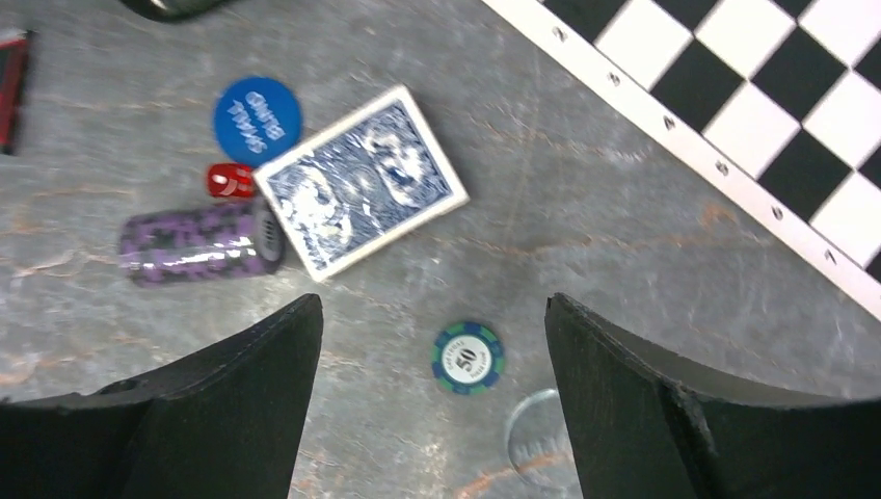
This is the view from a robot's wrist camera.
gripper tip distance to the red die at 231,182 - 144 millimeters
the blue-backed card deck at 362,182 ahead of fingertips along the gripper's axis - 88 millimeters
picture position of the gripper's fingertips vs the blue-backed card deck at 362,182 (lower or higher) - lower
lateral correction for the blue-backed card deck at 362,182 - left
